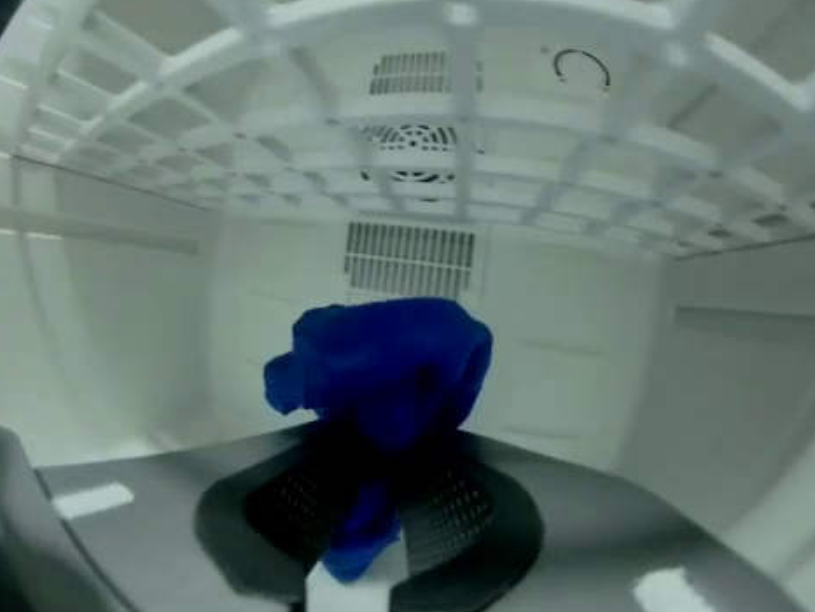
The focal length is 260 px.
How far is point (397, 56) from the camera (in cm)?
17.5
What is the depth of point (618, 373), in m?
0.135
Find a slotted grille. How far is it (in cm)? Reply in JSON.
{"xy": [410, 257], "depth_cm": 17.7}
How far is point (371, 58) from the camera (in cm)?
18.1
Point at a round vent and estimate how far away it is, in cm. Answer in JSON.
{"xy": [413, 140], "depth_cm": 16.1}
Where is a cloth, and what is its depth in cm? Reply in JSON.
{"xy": [380, 375], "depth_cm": 7.9}
